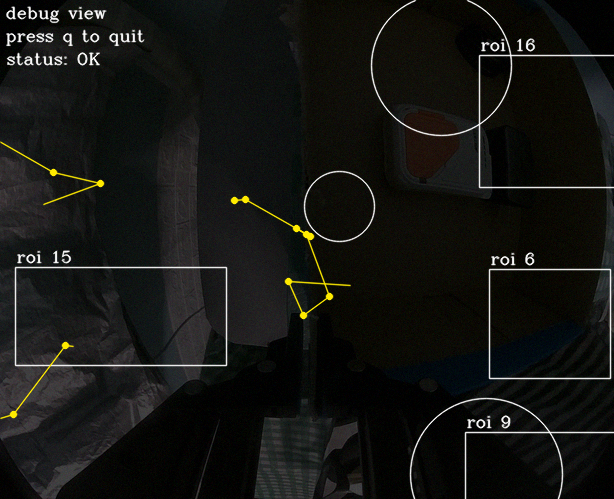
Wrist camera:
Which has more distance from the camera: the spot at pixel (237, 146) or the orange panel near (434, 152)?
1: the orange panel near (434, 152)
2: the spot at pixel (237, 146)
2
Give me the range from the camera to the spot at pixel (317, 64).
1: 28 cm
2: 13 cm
2
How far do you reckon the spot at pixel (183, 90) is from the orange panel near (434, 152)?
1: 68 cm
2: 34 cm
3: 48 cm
2
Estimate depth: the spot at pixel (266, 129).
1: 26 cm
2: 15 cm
2
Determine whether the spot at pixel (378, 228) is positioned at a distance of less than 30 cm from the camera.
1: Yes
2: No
1
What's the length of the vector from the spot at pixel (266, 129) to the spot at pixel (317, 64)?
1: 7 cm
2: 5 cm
1
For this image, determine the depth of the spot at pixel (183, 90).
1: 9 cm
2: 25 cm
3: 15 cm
2
